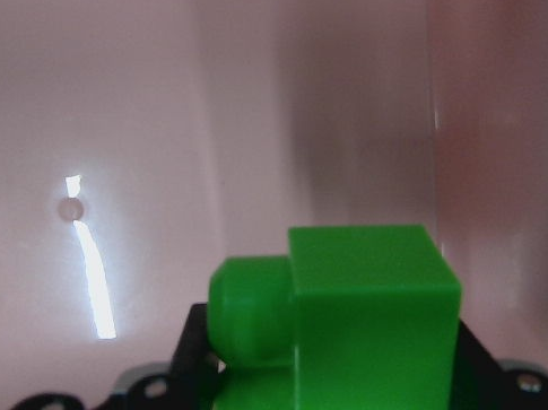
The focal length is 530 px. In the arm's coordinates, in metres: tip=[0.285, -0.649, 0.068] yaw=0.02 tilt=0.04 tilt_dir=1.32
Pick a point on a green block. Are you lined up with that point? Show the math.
Green block: pixel (350, 316)
Spot straight below the gripper: (320, 328)
Offset right in the image ≈ 0.003 m
Offset up in the image ≈ 0.021 m
Image right, in the arm's axes = (cos(yaw), sin(yaw)) = (cos(0.02), sin(0.02)) = (1.000, 0.020)
Image up, in the arm's axes = (-sin(yaw), cos(yaw)) = (-0.020, 1.000)
Move = offset right × image right + offset up × image up = 0.003 × (1.000, 0.020) + 0.021 × (-0.020, 1.000) = (0.003, 0.021) m
Target = tip + move = (0.285, -0.649) + (0.003, 0.021) = (0.288, -0.628) m
Distance to move = √(0.003² + 0.021²) = 0.021 m
Lined up (within 0.02 m)? 0.021 ≥ 0.02, so no
